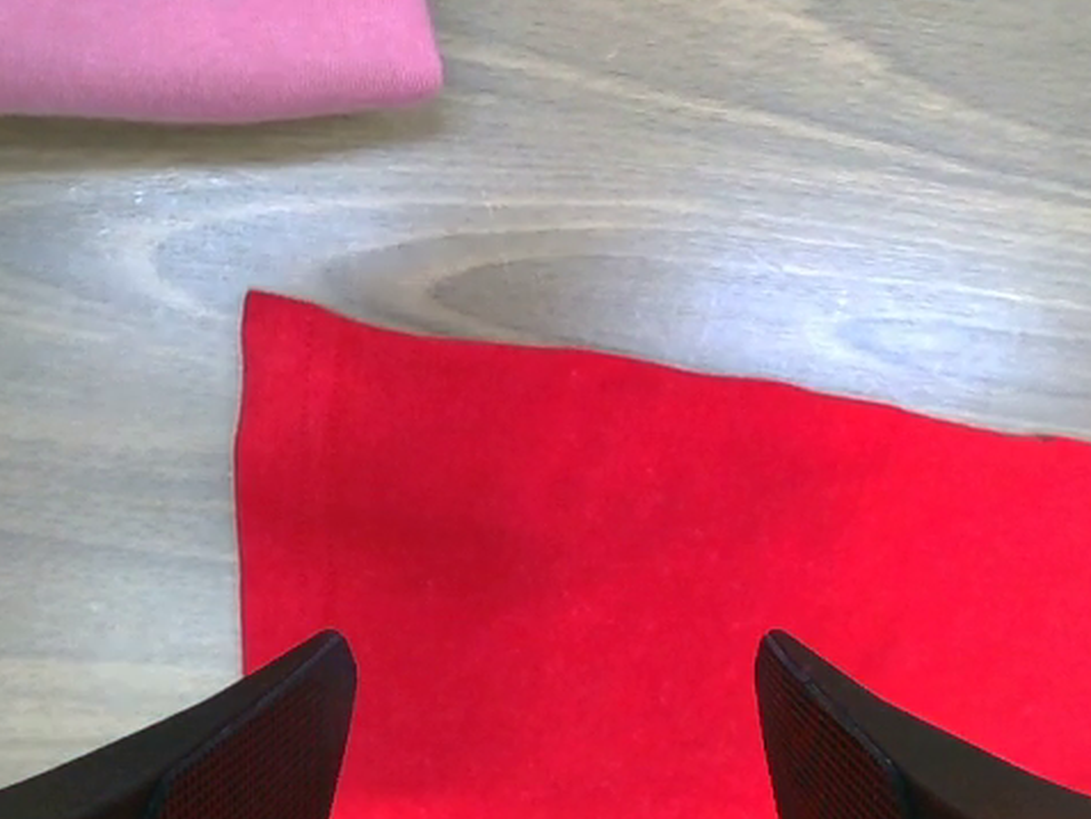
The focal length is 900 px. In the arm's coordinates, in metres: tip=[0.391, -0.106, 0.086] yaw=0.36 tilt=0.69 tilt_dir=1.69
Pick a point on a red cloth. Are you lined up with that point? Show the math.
Red cloth: pixel (552, 541)
Going straight down, the gripper lands at: (506, 562)
Error right in the picture ≈ 0.011 m
Error up in the picture ≈ 0.004 m
Picture right, in the arm's axes = (cos(yaw), sin(yaw)) = (cos(0.36), sin(0.36)) = (0.936, 0.352)
Picture up, in the arm's axes = (-sin(yaw), cos(yaw)) = (-0.352, 0.936)
Move = error right × picture right + error up × picture up = 0.011 × (0.936, 0.352) + 0.004 × (-0.352, 0.936) = (0.009, 0.008) m
Target = tip + move = (0.391, -0.106) + (0.009, 0.008) = (0.400, -0.098) m
Length of the move = √(0.009² + 0.008²) = 0.012 m
Lined up (within 0.02 m)? 0.012 < 0.02, so yes
